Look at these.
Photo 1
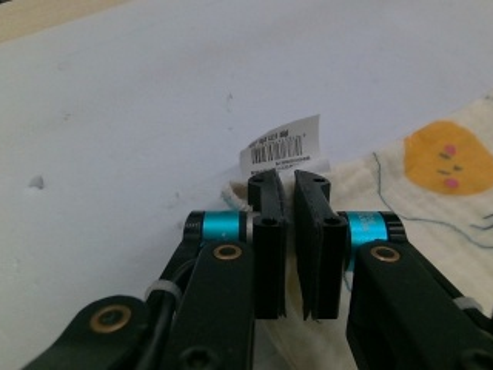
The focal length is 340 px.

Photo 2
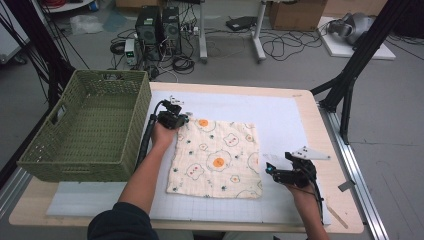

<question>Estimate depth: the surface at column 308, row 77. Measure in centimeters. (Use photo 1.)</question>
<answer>15.5 cm</answer>
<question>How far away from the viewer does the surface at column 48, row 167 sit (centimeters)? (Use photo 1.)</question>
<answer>13.3 cm</answer>
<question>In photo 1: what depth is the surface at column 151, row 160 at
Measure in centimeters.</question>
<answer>13.4 cm</answer>
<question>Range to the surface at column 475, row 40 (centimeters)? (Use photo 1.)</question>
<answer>16.7 cm</answer>
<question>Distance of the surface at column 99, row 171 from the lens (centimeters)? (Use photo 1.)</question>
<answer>13.2 cm</answer>
